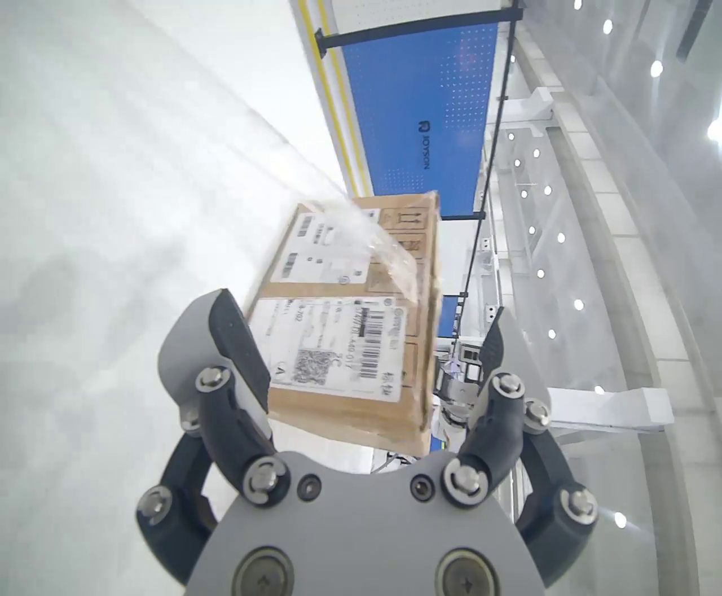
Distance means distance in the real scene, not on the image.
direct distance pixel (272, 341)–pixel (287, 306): 3cm
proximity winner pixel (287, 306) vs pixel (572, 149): pixel (287, 306)
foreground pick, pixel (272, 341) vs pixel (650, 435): pixel (272, 341)
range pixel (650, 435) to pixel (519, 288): 503cm
